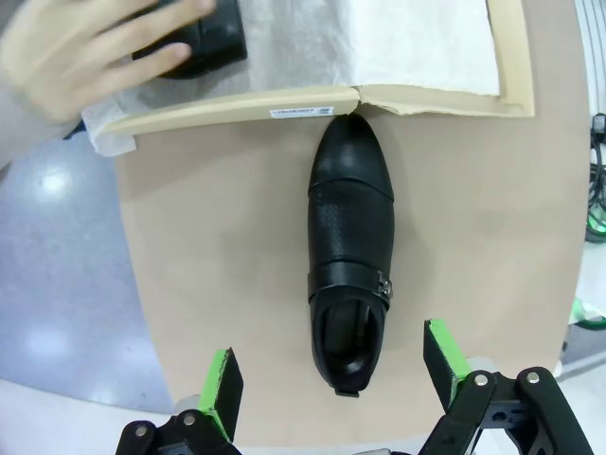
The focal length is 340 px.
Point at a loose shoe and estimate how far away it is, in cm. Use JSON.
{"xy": [331, 380], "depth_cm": 32.0}
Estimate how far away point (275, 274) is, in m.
0.39
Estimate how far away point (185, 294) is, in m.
0.40
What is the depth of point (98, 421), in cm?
172.4
